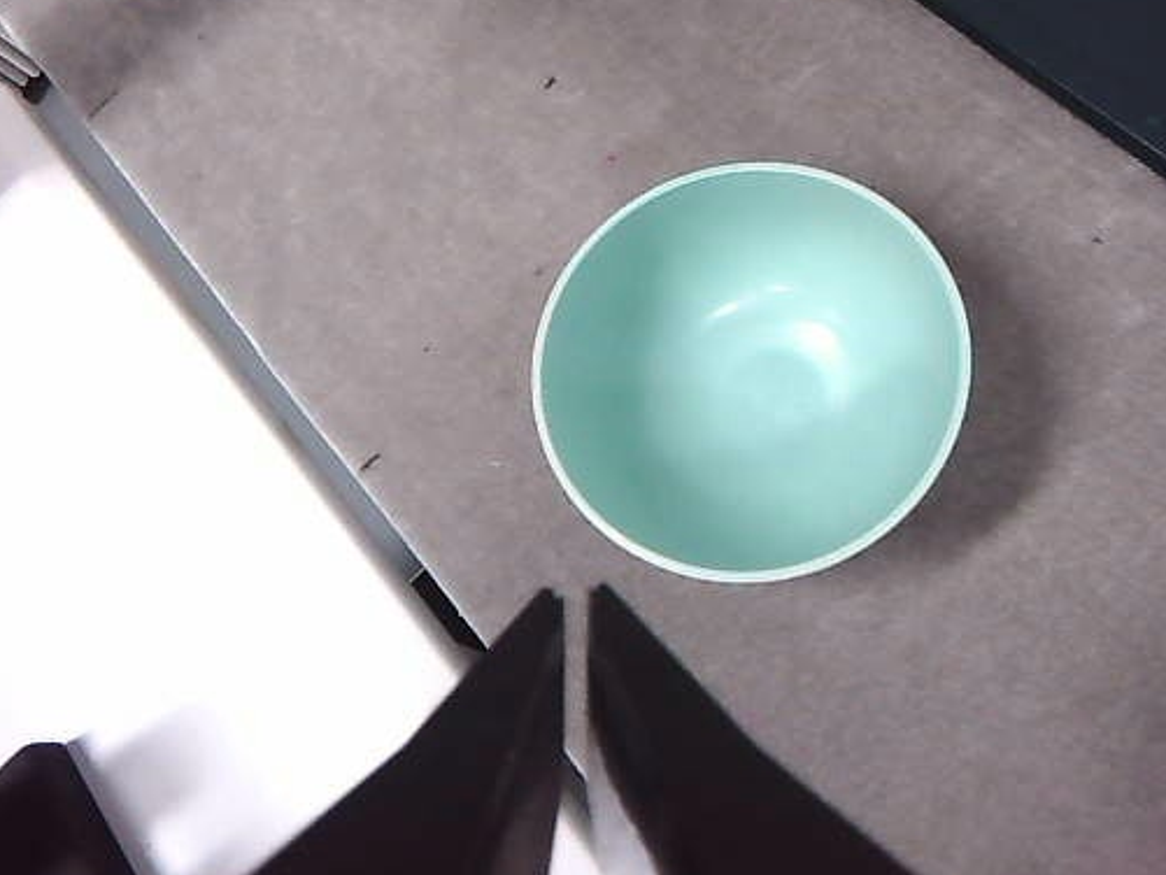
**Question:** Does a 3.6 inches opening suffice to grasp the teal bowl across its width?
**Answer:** Nope

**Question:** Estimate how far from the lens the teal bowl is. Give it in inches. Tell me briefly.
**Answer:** The scene depth at the teal bowl is 13.3 inches.

